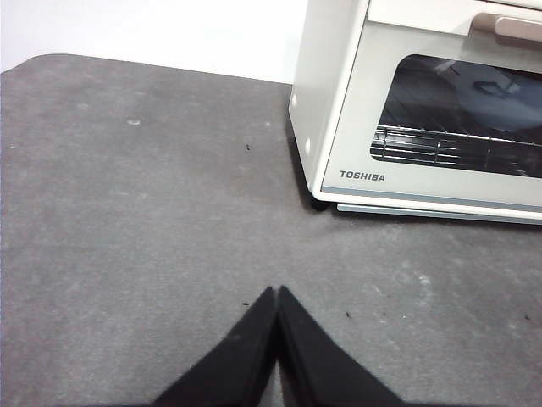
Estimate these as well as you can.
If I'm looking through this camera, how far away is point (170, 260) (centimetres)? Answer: about 29.6 centimetres
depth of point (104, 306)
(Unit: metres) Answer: about 0.253 metres
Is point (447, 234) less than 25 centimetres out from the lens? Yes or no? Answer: no
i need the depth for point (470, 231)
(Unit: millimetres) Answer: about 395 millimetres
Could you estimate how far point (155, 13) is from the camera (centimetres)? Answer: about 63.3 centimetres
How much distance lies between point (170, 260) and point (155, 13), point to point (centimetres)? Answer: about 50.3 centimetres
